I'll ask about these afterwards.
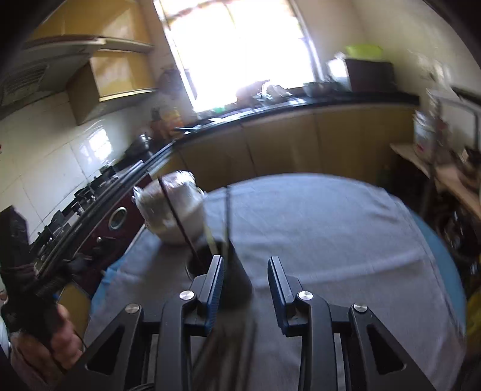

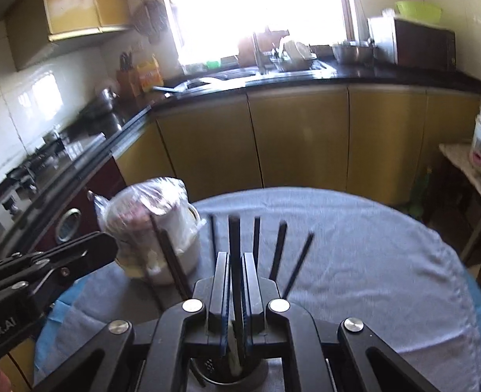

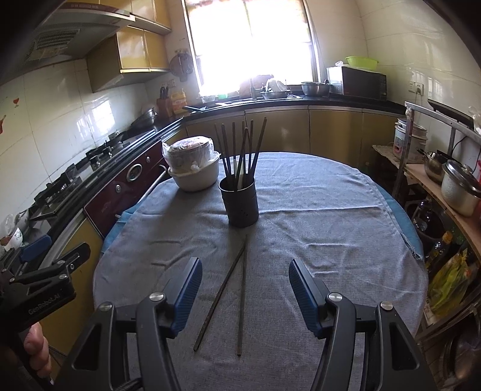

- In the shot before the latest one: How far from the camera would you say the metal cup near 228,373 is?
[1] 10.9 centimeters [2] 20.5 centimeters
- [2] 20.5 centimeters
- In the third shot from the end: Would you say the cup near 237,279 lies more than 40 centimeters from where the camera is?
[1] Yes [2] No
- [2] No
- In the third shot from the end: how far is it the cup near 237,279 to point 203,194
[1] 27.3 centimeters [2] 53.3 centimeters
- [1] 27.3 centimeters
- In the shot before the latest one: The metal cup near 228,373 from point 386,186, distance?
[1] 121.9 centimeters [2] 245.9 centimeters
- [1] 121.9 centimeters
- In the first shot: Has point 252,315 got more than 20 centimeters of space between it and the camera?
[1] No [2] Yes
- [2] Yes
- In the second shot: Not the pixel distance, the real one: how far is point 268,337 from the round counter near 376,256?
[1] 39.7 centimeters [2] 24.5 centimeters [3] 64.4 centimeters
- [1] 39.7 centimeters
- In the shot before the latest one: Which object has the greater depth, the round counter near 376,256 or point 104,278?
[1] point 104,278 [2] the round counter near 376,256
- [1] point 104,278
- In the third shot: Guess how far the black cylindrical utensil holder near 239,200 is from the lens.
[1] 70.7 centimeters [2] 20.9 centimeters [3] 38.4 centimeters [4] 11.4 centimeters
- [3] 38.4 centimeters
